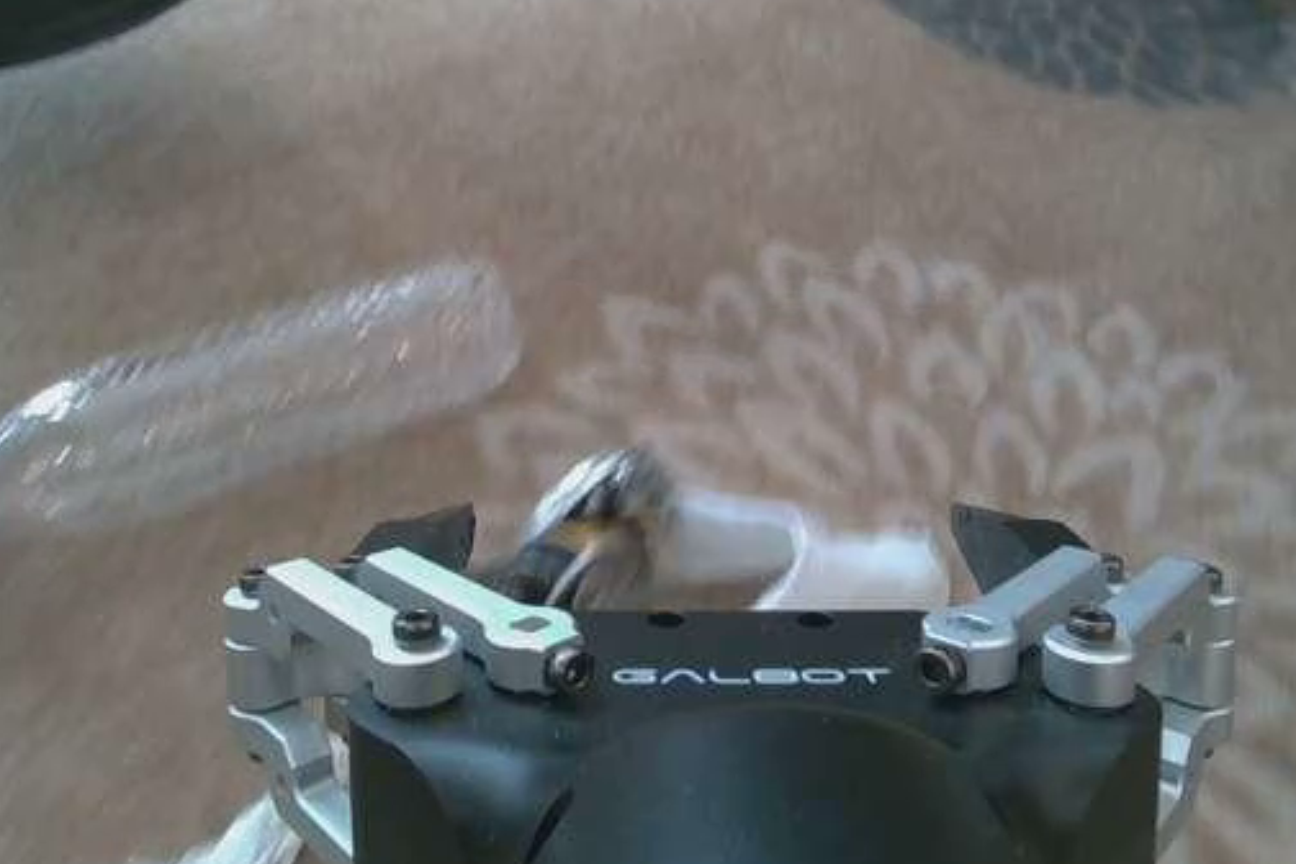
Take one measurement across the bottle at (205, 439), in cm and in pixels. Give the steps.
Actual size: about 5.9 cm
Edges: (179, 348), (221, 491)
Size in the image = sqrt((221 - 179)^2 + (491 - 348)^2) = 149 px
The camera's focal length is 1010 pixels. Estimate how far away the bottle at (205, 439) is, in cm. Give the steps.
Depth = focal length * actual size / size in the image = 1010 * 5.9 / 149 = 40.0 cm
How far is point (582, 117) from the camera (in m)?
0.624
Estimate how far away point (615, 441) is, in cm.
44.2
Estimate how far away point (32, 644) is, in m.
0.348
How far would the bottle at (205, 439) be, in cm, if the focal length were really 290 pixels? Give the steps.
Depth = focal length * actual size / size in the image = 290 * 5.9 / 149 = 11.5 cm
